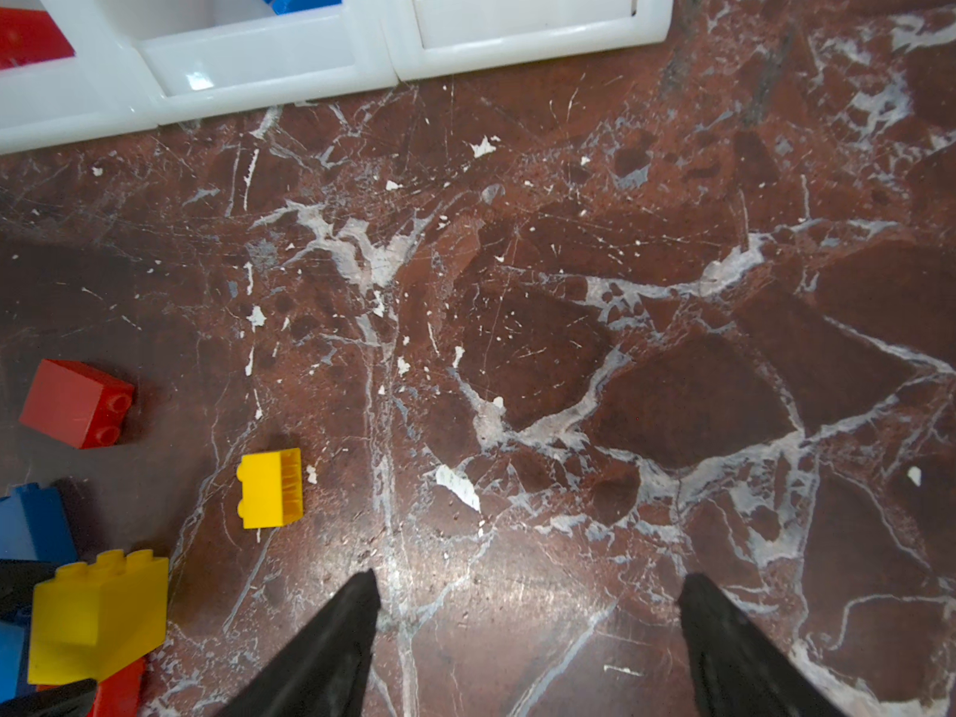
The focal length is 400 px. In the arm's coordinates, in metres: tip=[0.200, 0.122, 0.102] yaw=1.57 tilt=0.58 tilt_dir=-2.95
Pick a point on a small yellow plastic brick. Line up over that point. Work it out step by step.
Small yellow plastic brick: at (269, 476)
Spot straight below the gripper: (546, 497)
Gap right in the image ≈ -0.126 m
Gap up in the image ≈ 0.010 m
Image right, in the arm's axes = (cos(yaw), sin(yaw)) = (cos(1.57), sin(1.57)) = (0.001, 1.000)
Image up, in the arm's axes = (-sin(yaw), cos(yaw)) = (-1.000, 0.001)
Move = gap right · image right + gap up · image up = -0.126 · (0.001, 1.000) + 0.010 · (-1.000, 0.001) = (-0.010, -0.126) m
Goal = tip + move = (0.200, 0.122) + (-0.010, -0.126) = (0.190, -0.004) m
Distance to move = √((-0.010)² + (-0.126)²) = 0.126 m
Lined up before the move (within 0.02 m)? 0.126 ≥ 0.02, so no
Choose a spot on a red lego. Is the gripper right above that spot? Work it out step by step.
Red lego: at (78, 401)
Spot straight below the gripper: (546, 497)
Gap right in the image ≈ -0.228 m
Gap up in the image ≈ 0.043 m
Image right, in the arm's axes = (cos(yaw), sin(yaw)) = (cos(1.57), sin(1.57)) = (0.001, 1.000)
Image up, in the arm's axes = (-sin(yaw), cos(yaw)) = (-1.000, 0.001)
Move = gap right · image right + gap up · image up = -0.228 · (0.001, 1.000) + 0.043 · (-1.000, 0.001) = (-0.043, -0.228) m
Goal = tip + move = (0.200, 0.122) + (-0.043, -0.228) = (0.157, -0.106) m
Distance to move = √((-0.043)² + (-0.228)²) = 0.232 m
Lined up (within 0.02 m)? 0.232 ≥ 0.02, so no
